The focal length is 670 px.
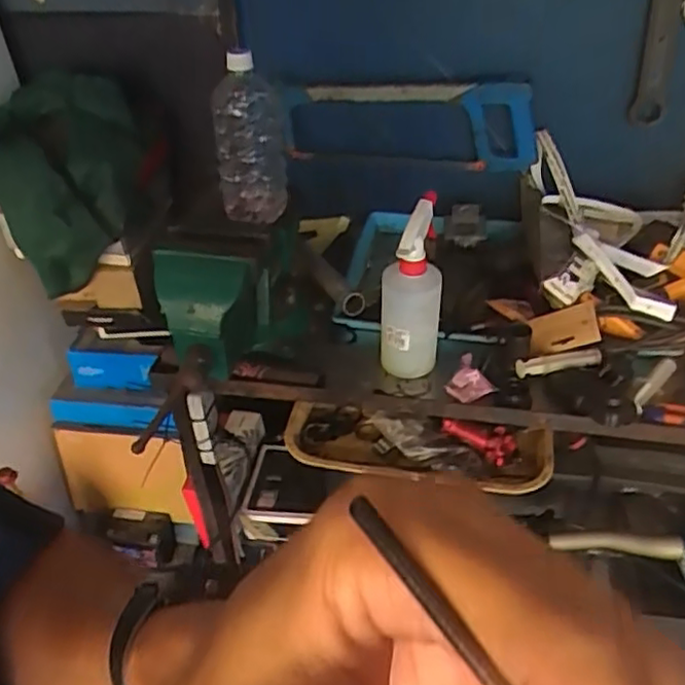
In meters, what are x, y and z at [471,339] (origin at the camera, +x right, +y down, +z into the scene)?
(0.174, -0.003, 0.900)

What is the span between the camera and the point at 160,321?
1.115 meters

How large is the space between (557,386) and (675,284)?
0.688 ft

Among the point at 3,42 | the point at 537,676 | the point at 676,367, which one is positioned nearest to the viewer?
the point at 537,676

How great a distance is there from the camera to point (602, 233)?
0.970m

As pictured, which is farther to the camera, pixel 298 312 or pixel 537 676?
pixel 298 312

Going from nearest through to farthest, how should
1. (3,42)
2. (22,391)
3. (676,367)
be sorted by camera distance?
(676,367) < (3,42) < (22,391)

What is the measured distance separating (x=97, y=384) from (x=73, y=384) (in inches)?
1.62

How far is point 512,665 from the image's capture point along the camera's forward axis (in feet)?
0.373

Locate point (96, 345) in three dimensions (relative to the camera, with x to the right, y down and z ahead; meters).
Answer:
(-0.439, 0.005, 1.188)

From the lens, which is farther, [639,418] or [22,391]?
[22,391]

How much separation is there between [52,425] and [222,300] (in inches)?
25.28

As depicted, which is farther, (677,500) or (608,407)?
(677,500)

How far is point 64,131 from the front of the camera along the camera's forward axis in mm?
961

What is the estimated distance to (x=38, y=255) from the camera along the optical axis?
39.45 inches

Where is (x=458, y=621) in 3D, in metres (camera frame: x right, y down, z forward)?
(0.021, 0.051, 0.122)

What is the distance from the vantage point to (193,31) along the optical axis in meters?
0.807

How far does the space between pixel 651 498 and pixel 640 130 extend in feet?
1.694

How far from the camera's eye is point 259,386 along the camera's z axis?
845 mm

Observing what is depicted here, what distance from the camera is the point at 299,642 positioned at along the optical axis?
13.9 cm

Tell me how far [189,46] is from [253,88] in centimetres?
14.0

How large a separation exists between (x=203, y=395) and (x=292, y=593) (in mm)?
810

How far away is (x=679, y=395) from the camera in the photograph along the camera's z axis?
0.839 m
